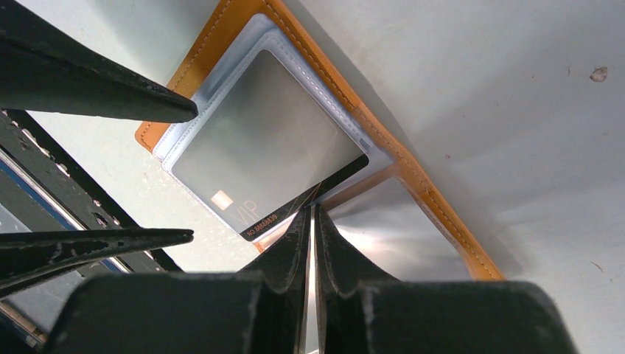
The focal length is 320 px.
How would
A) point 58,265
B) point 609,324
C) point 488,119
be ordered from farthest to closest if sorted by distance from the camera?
1. point 609,324
2. point 488,119
3. point 58,265

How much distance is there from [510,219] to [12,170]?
1.071 ft

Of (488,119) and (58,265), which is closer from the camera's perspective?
(58,265)

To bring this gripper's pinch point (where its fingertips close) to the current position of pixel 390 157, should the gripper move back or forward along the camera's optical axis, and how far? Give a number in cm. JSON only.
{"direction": "back", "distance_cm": 3.3}

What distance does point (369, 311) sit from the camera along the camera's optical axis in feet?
0.104

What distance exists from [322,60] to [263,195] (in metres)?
0.065

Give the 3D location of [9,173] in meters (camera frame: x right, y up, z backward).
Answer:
(-0.234, 0.003, -0.241)

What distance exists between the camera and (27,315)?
0.457m

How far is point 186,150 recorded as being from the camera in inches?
5.66

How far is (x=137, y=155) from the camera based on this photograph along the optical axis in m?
0.179

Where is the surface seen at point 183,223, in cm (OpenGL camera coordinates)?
(-8.3, -2.9, -20.0)

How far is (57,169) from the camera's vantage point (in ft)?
0.709

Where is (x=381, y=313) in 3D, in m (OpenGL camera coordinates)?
(0.006, -0.013, -0.031)

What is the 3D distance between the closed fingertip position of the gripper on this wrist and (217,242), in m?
0.080

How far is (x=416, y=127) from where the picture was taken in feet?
0.374

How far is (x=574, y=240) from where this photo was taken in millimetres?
116

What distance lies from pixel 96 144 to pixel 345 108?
0.161 meters

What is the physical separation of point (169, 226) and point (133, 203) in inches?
1.11

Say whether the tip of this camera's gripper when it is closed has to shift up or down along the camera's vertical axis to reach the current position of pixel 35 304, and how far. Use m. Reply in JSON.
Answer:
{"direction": "down", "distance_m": 0.149}

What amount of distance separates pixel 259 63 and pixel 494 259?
12.2 centimetres

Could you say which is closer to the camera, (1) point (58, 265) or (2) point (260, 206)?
(1) point (58, 265)

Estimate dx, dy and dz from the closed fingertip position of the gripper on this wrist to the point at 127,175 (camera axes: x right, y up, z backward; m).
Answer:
(-0.114, 0.018, -0.044)

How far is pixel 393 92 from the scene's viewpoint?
110mm

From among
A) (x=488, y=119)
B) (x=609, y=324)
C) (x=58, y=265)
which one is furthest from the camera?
(x=609, y=324)

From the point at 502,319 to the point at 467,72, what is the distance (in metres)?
0.088

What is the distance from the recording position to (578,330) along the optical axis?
13.7 cm

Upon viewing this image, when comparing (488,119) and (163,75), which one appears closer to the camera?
(488,119)
